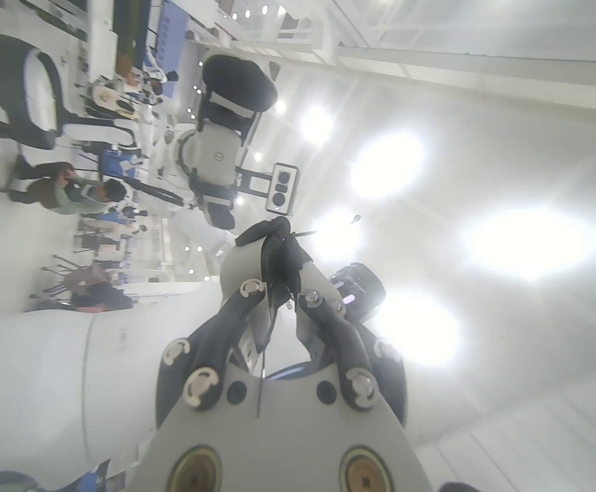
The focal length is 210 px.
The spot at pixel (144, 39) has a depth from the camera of 2.31 m.
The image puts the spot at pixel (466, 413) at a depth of 4.40 m.
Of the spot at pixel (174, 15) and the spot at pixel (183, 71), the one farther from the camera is the spot at pixel (183, 71).
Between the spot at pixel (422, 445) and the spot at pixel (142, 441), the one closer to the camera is the spot at pixel (142, 441).
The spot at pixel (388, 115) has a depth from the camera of 4.95 m.
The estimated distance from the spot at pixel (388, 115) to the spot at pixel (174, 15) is 5.75 m.
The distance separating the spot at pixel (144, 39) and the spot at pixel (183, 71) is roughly 5.55 m.
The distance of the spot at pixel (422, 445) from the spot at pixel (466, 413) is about 1.24 m.
